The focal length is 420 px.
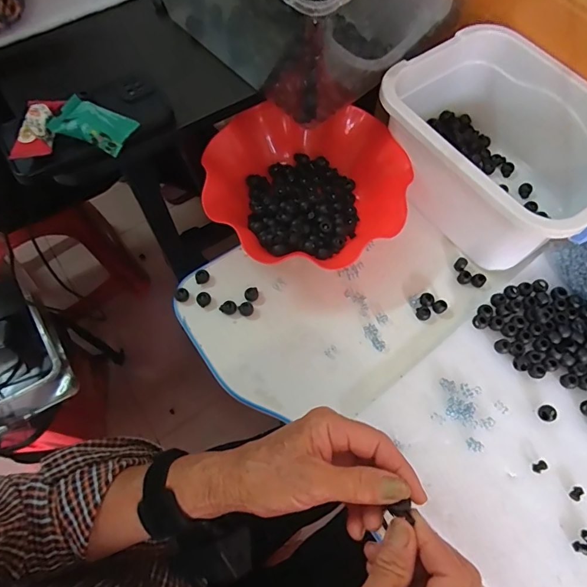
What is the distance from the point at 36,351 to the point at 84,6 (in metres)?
0.55

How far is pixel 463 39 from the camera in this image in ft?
1.58

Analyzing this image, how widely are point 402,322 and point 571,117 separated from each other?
0.30 metres

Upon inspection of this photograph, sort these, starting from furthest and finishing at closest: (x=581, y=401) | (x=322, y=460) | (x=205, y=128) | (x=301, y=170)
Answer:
(x=301, y=170) → (x=205, y=128) → (x=581, y=401) → (x=322, y=460)

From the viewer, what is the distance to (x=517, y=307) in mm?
446

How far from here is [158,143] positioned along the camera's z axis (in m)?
0.45

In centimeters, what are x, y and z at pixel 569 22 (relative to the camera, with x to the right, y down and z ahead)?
(28.8, -28.1, 44.8)

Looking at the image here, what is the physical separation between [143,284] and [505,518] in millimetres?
1022

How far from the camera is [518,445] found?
391 millimetres

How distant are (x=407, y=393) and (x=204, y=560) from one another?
236mm

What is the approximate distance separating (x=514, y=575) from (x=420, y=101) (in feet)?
1.69

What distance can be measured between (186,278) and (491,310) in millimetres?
337

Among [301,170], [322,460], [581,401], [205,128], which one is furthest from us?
[301,170]

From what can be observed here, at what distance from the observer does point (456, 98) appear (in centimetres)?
54.8

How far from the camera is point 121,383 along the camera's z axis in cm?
106.5

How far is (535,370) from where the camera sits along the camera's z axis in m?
0.42

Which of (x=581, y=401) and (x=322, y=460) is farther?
(x=581, y=401)

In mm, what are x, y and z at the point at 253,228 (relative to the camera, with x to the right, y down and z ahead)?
(-45, -72, 472)

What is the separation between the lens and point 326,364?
0.44 meters

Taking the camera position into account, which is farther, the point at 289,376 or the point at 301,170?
the point at 301,170

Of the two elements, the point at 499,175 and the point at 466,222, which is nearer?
the point at 466,222

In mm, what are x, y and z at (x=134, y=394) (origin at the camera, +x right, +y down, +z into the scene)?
(-413, 267, 1071)

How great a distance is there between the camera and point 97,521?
30.9 centimetres
